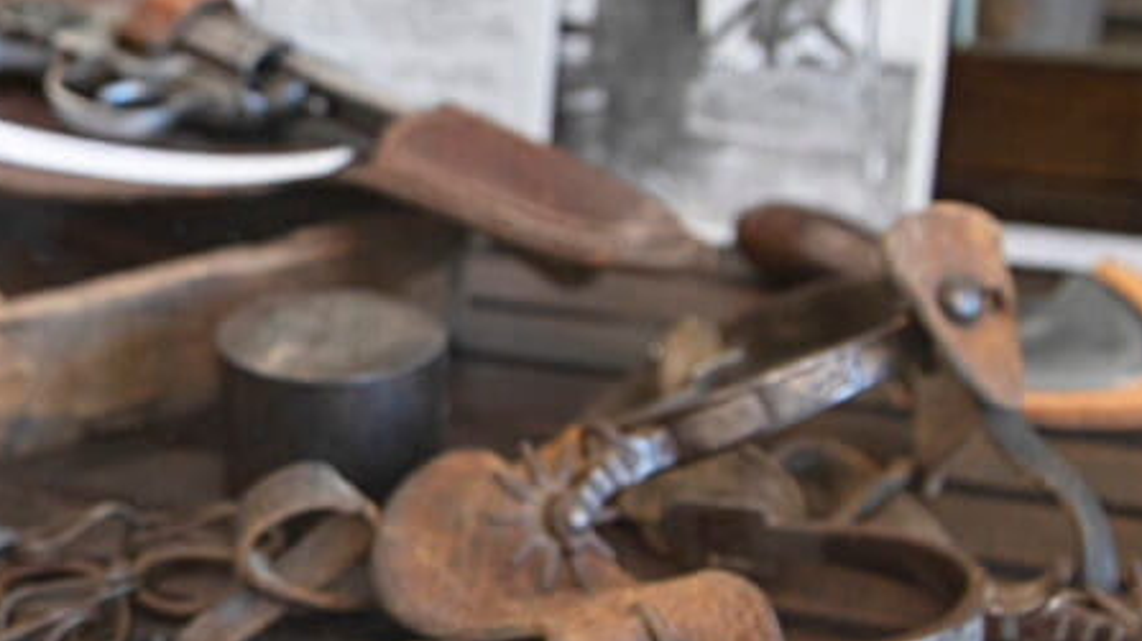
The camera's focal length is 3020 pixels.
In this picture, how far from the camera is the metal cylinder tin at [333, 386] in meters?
0.872 m
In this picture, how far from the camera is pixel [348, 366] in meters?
0.883 m
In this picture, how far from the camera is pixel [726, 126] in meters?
1.150 m
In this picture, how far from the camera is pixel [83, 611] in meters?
0.832 m
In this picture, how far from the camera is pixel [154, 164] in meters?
1.014 m
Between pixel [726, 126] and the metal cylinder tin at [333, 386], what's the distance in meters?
0.338 m
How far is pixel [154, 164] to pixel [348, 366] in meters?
0.158 m
